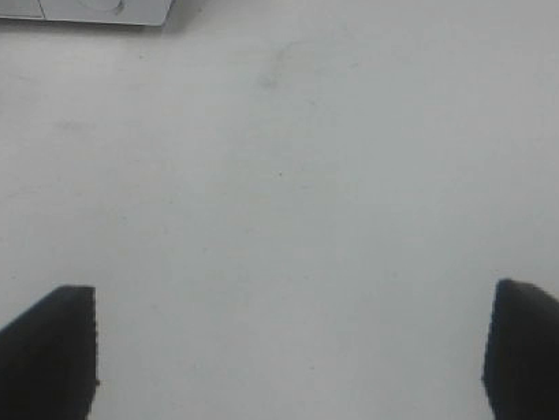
Operator: Looking at this photo, what's the depth of pixel (319, 184)?
A. 33.9 inches
B. 17.4 inches
Robot: B. 17.4 inches
Operator: How far does pixel (325, 352) lie from the point of view of this shot?
A. 14.8 inches
B. 26.6 inches
Robot: A. 14.8 inches
Operator: Next, the distance between pixel (325, 352) and pixel (189, 204).
A. 5.1 inches
B. 3.2 inches
C. 8.0 inches
Robot: A. 5.1 inches
Operator: Could you check if pixel (555, 155) is closer to the camera than 8 inches?
A. No
B. Yes
Robot: A. No
Operator: Estimate depth: pixel (189, 204).
A. 9.3 inches
B. 17.1 inches
Robot: B. 17.1 inches
